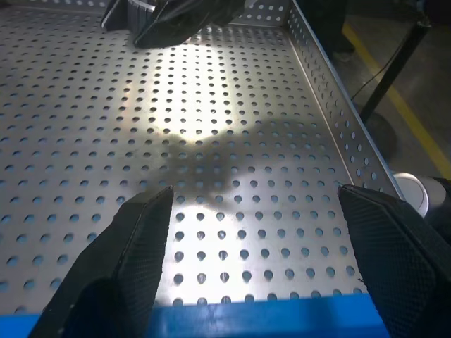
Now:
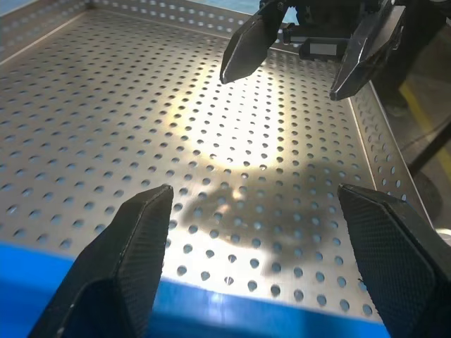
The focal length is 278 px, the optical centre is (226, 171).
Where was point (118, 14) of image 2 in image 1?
[39, 9]
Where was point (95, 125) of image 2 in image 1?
[50, 147]
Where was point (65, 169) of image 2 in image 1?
[31, 203]
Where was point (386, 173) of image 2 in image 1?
[348, 137]
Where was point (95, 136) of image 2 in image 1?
[54, 159]
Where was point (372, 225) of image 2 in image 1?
on the gripper
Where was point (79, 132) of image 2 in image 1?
[35, 158]
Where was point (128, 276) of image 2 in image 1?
on the gripper
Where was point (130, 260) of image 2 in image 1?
on the gripper
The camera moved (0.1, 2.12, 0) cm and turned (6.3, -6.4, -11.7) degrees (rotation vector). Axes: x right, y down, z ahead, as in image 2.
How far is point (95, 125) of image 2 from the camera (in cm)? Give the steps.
Match in image 1: (50, 147)
Lens distortion: small
Without the rotation = (50, 147) rotated by (-6.3, 6.4, 11.7) degrees = (97, 148)
Disparity in y = 148 − 125 = 23 px
Pixels from centre = 148 − 171 = -23 px
Depth = (focal length × move down − pixels from centre × move ahead) / disparity = (278 × 2.12 − (-23) × 0) / 23 = (589.36 − 0) / 23 = 589.36 / 23 = 25.6 cm
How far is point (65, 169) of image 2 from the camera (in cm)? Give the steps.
Match in image 1: (31, 203)
Lens distortion: small
Without the rotation = (31, 203) rotated by (-6.3, 6.4, 11.7) degrees = (67, 196)
Disparity in y = 196 − 169 = 27 px
Pixels from centre = 196 − 171 = 25 px
Depth = (focal length × move down − pixels from centre × move ahead) / disparity = (278 × 2.12 − 25 × 0) / 27 = (589.36 − 0) / 27 = 589.36 / 27 = 21.8 cm
